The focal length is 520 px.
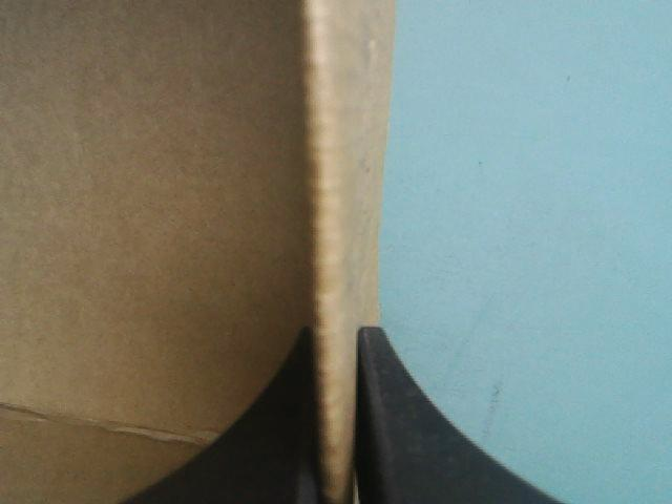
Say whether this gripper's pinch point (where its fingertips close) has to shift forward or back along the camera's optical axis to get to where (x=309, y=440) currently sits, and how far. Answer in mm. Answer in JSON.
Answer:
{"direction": "back", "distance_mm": 47}

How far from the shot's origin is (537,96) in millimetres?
355

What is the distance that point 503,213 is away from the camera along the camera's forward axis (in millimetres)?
342

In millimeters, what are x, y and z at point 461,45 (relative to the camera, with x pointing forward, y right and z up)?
(359, 87, 125)

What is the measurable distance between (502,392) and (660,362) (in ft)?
0.34

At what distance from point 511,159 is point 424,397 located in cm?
28.8

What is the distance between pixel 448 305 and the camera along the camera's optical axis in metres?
0.33

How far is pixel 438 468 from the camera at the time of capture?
0.07 metres

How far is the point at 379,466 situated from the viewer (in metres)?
0.07

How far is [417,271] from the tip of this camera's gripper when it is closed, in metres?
0.22

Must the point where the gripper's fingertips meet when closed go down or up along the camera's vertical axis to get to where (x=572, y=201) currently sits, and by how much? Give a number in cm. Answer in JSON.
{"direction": "up", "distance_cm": 5.0}

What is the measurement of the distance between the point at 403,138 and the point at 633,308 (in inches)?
7.22

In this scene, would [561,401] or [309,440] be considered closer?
[309,440]

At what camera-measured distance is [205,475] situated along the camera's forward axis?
0.211 ft

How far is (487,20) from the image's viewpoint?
362 millimetres

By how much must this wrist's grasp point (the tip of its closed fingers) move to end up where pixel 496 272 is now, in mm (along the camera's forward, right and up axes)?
(214, 103, 3)

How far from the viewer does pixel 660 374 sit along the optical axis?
1.081ft

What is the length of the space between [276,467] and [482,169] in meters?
0.31

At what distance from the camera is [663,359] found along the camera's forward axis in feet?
1.09

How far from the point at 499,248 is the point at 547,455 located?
0.13 meters

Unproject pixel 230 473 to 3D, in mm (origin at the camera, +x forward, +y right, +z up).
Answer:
(65, -13, -31)

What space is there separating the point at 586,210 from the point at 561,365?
0.335 feet

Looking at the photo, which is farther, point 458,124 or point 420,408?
point 458,124

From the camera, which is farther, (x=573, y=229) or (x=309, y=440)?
(x=573, y=229)

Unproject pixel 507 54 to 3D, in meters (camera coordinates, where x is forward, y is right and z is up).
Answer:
(0.359, 0.119, 0.119)
